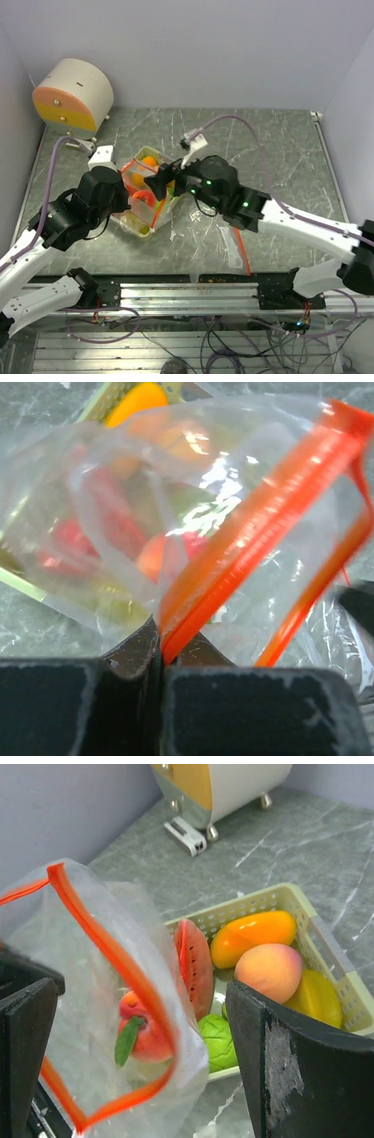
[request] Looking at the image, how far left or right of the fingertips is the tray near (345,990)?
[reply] 21.6 centimeters right
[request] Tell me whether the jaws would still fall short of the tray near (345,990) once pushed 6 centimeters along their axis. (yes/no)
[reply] Yes
